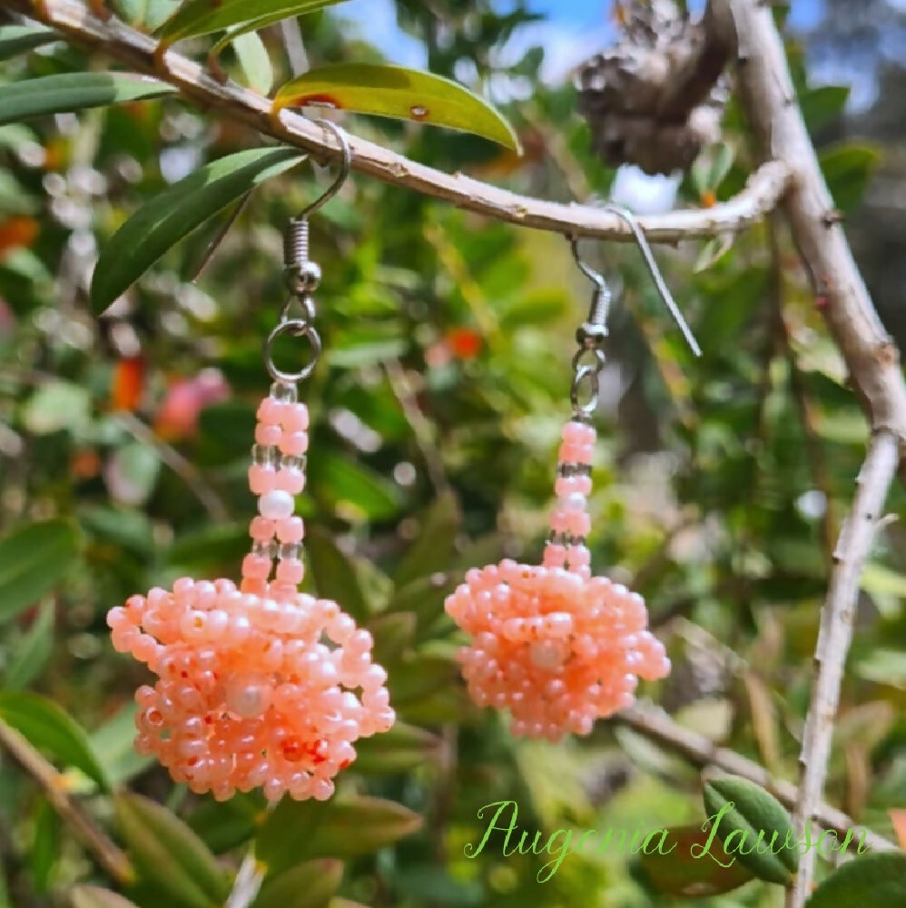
Operator: What's the physical length of the silver ear wire hook at (304, 272)? In centimetres, please. Number only.
Robot: 2.6
Operator: Tell me which of the silver ear wire hook at (304, 272) and the tree branch at (733, 765) sits nearer to the lens.
Robot: silver ear wire hook
